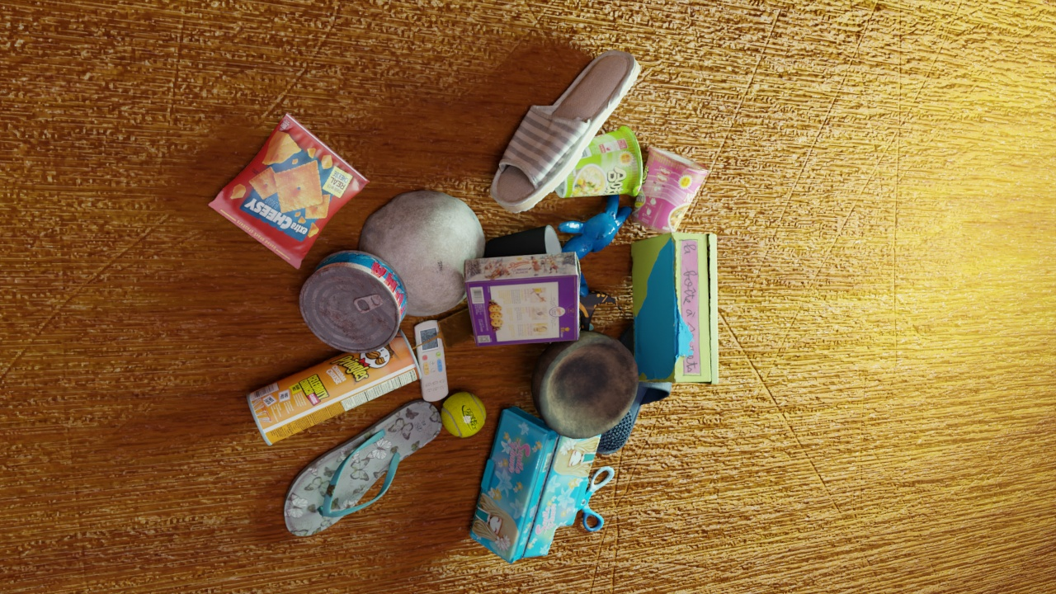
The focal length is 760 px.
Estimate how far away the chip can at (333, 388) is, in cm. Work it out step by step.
Edges: (254, 420), (412, 350)
True size across the line of sight ≈ 23.2 cm
Size in the image = √((412 - 254)² + (420 - 350)²) = 173 px
Depth = focal length · true size / size in the image = 760 · 23.2 / 173 = 101.9 cm
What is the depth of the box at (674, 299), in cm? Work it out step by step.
Edges: (675, 232), (677, 382)
True size across the line of sight ≈ 22.3 cm
Size in the image = √((677 - 675)² + (382 - 232)²) = 150 px
Depth = focal length · true size / size in the image = 760 · 22.3 / 150 = 113.0 cm
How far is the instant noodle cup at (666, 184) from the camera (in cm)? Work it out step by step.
Edges: (679, 155), (650, 230)
True size across the line of sight ≈ 11.8 cm
Size in the image = √((679 - 650)² + (230 - 155)²) = 80 px
Depth = focal length · true size / size in the image = 760 · 11.8 / 80 = 112.1 cm
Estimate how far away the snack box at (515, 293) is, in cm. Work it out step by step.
Edges: (467, 299), (579, 299)
True size across the line of sight ≈ 15.0 cm
Size in the image = 579 - 467 = 112 px
Depth = focal length · true size / size in the image = 760 · 15.0 / 112 = 101.8 cm
